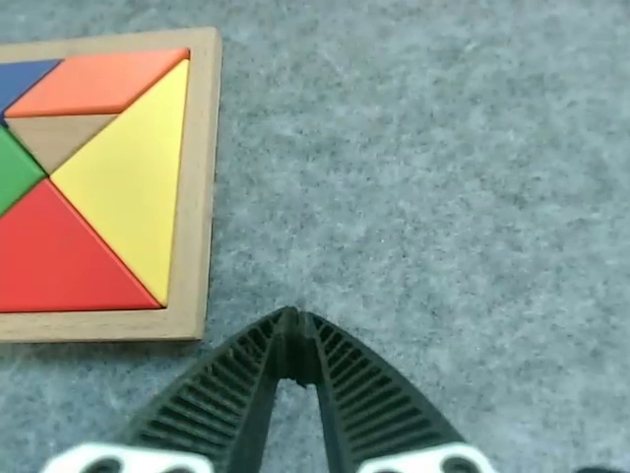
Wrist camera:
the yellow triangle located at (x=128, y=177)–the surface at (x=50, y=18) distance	98 millimetres
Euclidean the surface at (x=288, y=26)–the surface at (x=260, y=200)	75 millimetres
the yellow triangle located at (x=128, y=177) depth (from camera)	159 millimetres
